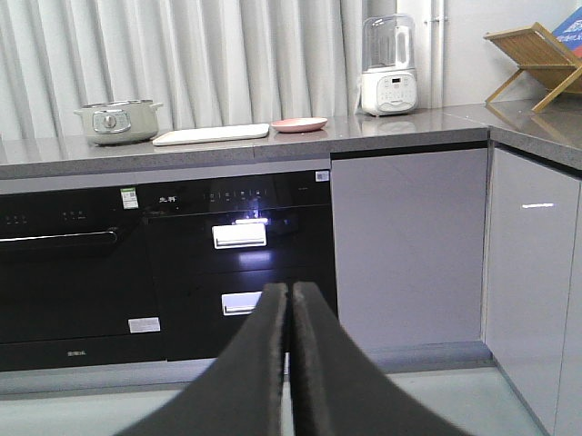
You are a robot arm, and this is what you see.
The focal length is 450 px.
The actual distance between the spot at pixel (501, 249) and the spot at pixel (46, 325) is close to 57.4 in.
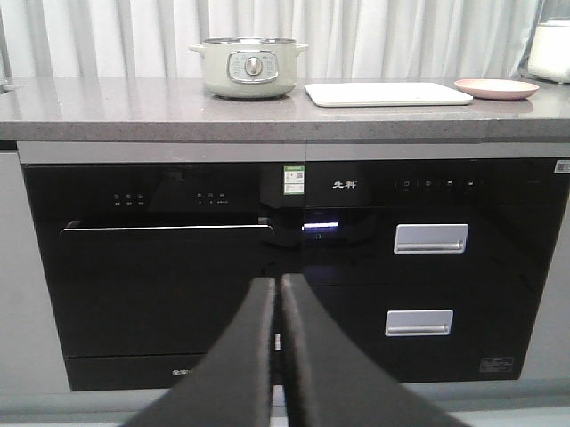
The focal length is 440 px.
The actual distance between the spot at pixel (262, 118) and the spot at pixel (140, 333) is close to 23.7 in.
